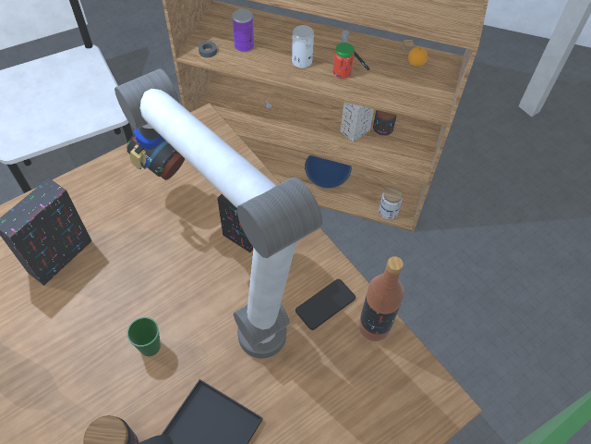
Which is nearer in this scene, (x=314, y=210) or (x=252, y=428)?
(x=314, y=210)

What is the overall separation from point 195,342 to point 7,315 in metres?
0.449

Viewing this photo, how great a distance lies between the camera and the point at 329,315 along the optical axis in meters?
1.410

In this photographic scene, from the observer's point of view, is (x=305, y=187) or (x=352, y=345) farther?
(x=352, y=345)

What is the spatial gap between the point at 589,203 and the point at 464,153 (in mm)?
532

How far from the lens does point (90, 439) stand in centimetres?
114.7

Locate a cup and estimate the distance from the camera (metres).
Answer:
[144, 335], 1.362 metres

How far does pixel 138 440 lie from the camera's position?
1.241m

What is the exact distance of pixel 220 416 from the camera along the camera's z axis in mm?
1281

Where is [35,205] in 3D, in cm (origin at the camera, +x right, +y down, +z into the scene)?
(-57.0, -3.5, 130.8)

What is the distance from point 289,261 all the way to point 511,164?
181.0 centimetres

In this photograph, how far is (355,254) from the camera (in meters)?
2.237

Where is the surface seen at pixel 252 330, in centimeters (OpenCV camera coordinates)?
(-9.0, 22.8, 125.6)

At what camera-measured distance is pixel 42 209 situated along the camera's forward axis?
1303 mm

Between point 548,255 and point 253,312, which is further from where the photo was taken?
point 548,255

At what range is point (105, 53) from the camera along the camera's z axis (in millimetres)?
2809

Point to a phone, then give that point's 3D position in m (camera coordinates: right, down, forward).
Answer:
(325, 304), at (0.072, 0.198, 1.425)

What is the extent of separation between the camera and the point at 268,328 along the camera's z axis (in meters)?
1.272

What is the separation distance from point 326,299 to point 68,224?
0.634 m
